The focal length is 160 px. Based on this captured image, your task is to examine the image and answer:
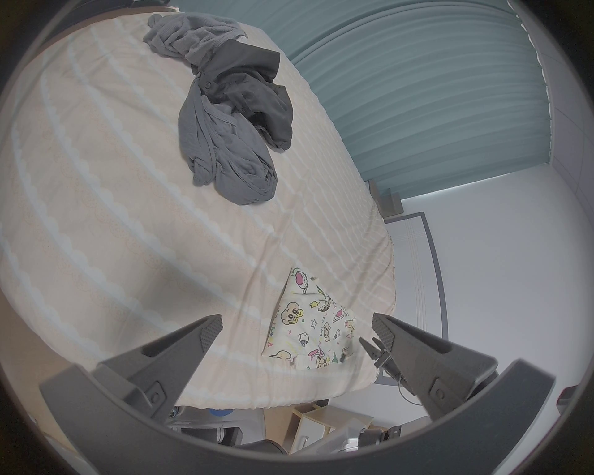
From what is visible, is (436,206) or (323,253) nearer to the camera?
(323,253)

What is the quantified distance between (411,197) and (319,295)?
188.3 centimetres

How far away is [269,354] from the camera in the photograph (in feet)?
0.805

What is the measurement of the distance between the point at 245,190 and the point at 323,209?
0.342 meters

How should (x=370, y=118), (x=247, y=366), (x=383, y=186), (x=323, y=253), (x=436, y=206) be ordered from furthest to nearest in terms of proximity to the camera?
1. (x=383, y=186)
2. (x=436, y=206)
3. (x=370, y=118)
4. (x=323, y=253)
5. (x=247, y=366)

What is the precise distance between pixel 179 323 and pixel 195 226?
0.458ft

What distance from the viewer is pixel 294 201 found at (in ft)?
1.398

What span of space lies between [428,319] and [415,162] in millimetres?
1413

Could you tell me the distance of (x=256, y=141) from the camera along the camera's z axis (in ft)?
0.980

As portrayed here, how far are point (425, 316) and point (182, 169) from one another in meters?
1.413

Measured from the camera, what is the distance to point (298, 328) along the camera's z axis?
0.284m

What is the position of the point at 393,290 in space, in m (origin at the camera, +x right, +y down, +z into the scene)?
(0.601, 0.328, 0.881)

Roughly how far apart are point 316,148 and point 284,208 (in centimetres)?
41.4

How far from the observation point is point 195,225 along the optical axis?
0.711 ft

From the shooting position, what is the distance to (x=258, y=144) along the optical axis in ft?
0.987

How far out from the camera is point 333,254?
0.545m

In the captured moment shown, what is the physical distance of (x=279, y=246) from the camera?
346mm

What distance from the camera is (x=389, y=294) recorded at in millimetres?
835

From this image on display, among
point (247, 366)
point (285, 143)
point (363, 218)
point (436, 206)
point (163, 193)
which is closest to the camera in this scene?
point (163, 193)

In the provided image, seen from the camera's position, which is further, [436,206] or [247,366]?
[436,206]

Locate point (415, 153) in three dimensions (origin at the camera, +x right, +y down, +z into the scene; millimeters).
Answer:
(1134, -808, 1203)

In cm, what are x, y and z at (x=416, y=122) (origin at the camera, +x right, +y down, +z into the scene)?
(103.1, -98.9, 98.4)

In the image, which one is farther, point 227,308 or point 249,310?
point 249,310
